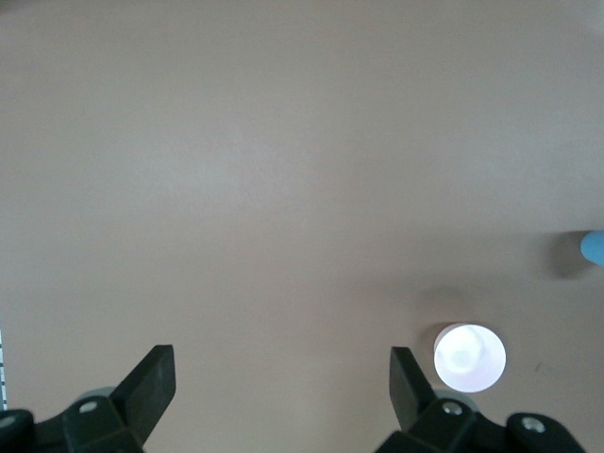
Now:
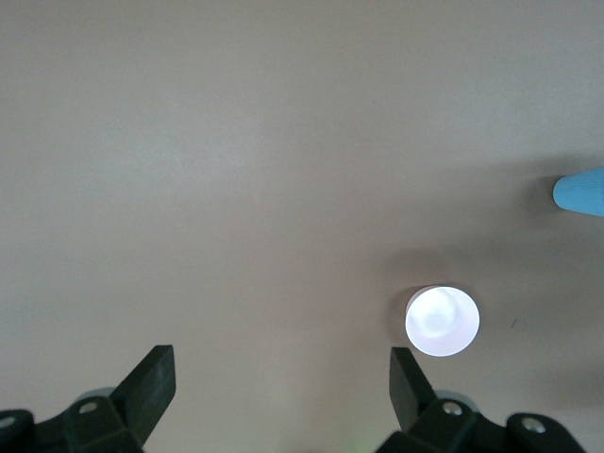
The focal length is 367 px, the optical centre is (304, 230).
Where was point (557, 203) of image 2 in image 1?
[584, 255]
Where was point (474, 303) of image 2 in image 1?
[501, 343]
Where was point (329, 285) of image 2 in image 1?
[364, 313]
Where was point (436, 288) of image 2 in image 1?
[465, 325]
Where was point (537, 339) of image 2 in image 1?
[560, 385]
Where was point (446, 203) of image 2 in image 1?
[480, 246]
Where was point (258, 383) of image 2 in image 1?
[286, 401]
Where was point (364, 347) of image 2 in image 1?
hidden
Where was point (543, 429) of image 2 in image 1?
on the gripper
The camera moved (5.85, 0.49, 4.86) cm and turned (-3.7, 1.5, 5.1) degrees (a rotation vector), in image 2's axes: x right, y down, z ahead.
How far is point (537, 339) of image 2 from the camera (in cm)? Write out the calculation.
In image 1: (560, 385)
Lens distortion: small
Without the rotation = (560, 385) rotated by (3.7, -1.5, -5.1) degrees = (552, 334)
Disparity in x = 552 - 537 = 15 px
Pixels from centre = 552 - 304 = 248 px
Depth = (focal length * move right - pixels from centre * move ahead) / disparity = (367 * 5.85 - 248 * 4.86) / 15 = (2146.95 - 1205.28) / 15 = 941.67 / 15 = 62.8 cm
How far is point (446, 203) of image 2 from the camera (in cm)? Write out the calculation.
In image 1: (480, 246)
Lens distortion: small
Without the rotation = (480, 246) rotated by (3.7, -1.5, -5.1) degrees = (468, 207)
Disparity in x = 468 - 446 = 22 px
Pixels from centre = 468 - 304 = 164 px
Depth = (focal length * move right - pixels from centre * move ahead) / disparity = (367 * 5.85 - 164 * 4.86) / 22 = (2146.95 - 797.04) / 22 = 1349.91 / 22 = 61.4 cm
